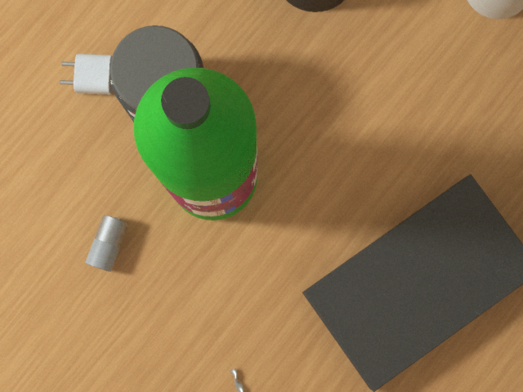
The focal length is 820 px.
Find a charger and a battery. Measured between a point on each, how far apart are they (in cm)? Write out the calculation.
Charger: pixel (91, 74), depth ≈ 81.1 cm
Battery: pixel (107, 242), depth ≈ 78.7 cm
Offset in the image plane ≈ 16.5 cm
Depth offset = 81.1 - 78.7 = 2.4 cm
Distance = √(offset in the image plane² + depth offset²) = √(16.5² + 2.4²) = 16.7 cm
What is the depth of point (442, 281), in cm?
77.5
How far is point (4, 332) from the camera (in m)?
0.801
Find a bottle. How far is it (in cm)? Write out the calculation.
Position in the image: (199, 141)
Edges: (136, 145), (256, 142)
Span in the image = √((256 - 136)² + (145 - 142)²) = 120 px
Physical span ≈ 8.5 cm
Depth = focal length × physical span / span in the image = 820 × 8.5 / 120 = 58.1 cm
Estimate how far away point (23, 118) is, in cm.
82.8
